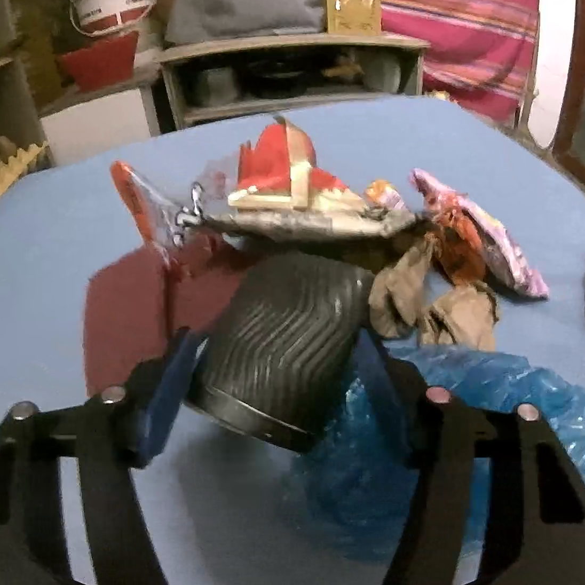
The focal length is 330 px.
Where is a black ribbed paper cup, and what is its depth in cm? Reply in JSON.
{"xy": [278, 348], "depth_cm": 10.4}
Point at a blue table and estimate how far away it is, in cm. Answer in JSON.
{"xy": [33, 268], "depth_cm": 23.6}
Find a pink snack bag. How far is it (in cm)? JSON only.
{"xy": [492, 236], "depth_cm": 15.4}
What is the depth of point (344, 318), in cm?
11.2
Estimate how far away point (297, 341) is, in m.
0.105
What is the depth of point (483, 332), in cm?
13.2
